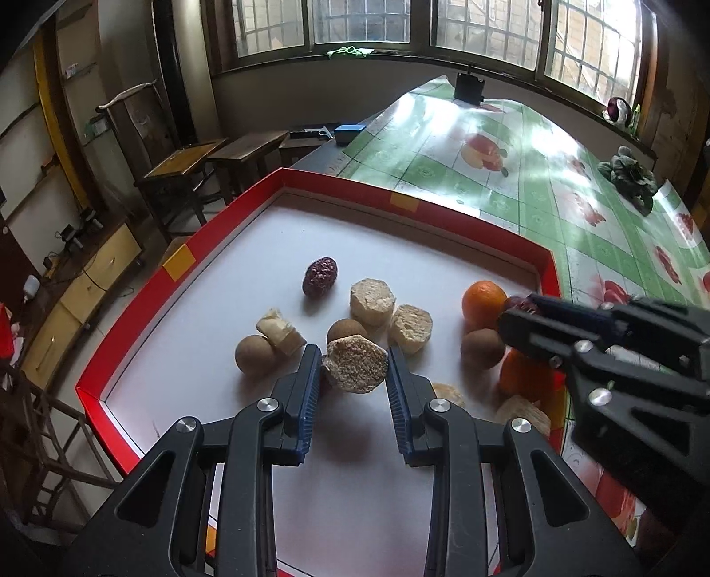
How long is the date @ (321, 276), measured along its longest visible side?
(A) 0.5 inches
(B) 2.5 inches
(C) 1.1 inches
C
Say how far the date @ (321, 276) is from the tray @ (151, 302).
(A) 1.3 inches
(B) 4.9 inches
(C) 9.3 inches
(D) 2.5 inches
B
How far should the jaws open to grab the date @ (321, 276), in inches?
0.8 inches.
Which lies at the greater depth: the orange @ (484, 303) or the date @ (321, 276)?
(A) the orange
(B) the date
B
